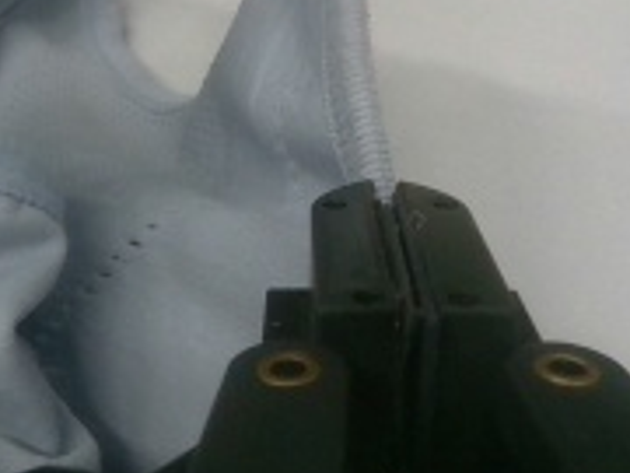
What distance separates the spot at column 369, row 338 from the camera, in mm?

approx. 80 millimeters

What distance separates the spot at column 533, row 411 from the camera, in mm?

approx. 67 millimeters

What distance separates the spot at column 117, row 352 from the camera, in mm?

approx. 182 millimeters

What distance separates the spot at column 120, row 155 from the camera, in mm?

approx. 212 millimeters

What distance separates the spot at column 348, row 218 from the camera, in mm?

approx. 99 millimeters

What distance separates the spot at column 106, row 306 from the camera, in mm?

approx. 187 millimeters

